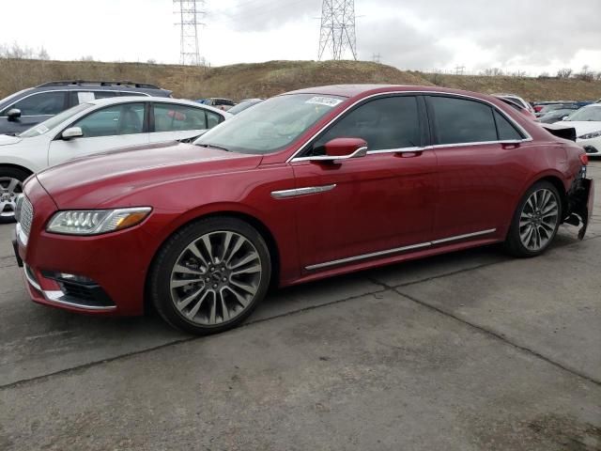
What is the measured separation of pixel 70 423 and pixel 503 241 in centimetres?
390

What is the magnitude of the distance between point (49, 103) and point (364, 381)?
7.49 meters

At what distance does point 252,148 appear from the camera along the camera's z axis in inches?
146

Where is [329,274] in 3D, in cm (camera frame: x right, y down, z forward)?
(21, 36, 377)

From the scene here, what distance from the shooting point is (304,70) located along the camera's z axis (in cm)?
5781

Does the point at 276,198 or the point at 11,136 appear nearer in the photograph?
the point at 276,198

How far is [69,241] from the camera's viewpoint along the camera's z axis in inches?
114

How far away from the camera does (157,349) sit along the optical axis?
10.2 ft

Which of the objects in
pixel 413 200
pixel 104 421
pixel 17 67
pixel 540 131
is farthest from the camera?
pixel 17 67

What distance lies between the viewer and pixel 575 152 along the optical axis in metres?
5.10

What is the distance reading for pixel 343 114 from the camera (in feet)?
12.4

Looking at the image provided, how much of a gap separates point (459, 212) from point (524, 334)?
126 cm

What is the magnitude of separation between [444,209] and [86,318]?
9.29 ft

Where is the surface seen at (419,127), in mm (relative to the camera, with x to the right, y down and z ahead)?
(954, -788, 4152)

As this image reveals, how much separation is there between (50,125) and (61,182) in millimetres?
4036

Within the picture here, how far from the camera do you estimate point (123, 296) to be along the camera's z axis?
3.02m

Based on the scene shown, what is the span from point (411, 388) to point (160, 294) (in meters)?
1.53

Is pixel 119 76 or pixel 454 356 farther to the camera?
pixel 119 76

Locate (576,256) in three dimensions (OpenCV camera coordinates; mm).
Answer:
(2707, 300, 5078)

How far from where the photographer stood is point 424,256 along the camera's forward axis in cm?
429

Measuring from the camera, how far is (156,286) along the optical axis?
306 cm

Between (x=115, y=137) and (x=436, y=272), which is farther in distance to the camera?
(x=115, y=137)

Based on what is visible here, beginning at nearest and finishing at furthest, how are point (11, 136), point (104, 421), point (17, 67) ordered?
point (104, 421)
point (11, 136)
point (17, 67)
